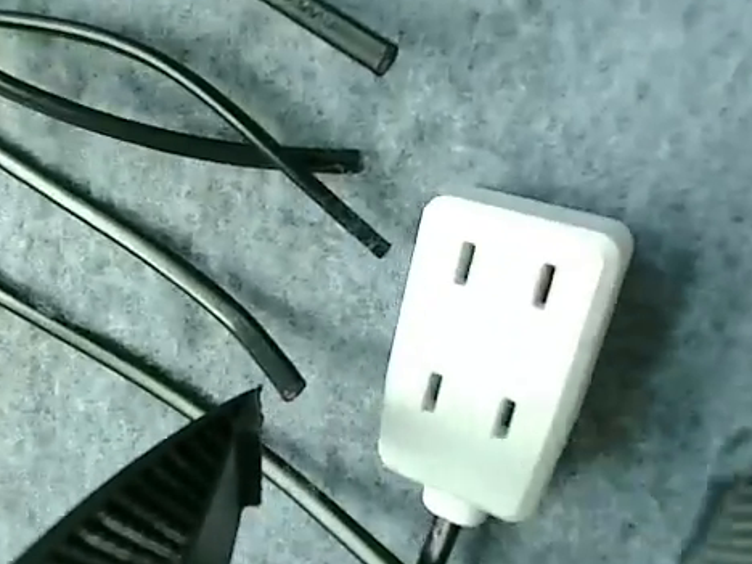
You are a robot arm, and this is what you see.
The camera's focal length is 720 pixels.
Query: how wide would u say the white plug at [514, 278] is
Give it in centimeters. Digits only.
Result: 2.8
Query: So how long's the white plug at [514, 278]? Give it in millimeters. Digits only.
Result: 54
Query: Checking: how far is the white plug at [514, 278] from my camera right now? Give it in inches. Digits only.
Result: 4.0
